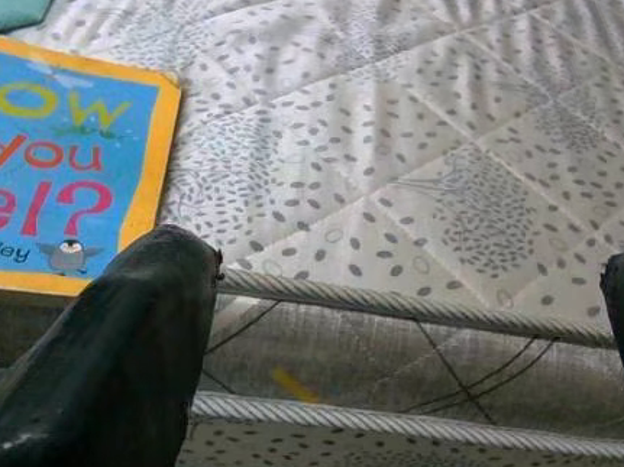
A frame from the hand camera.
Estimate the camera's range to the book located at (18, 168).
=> 31.6 cm
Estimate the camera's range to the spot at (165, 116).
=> 36.0 cm
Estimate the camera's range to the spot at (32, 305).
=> 29.0 cm
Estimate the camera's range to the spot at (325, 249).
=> 31.6 cm
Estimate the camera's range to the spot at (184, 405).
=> 8.6 cm
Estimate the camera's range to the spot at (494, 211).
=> 35.3 cm
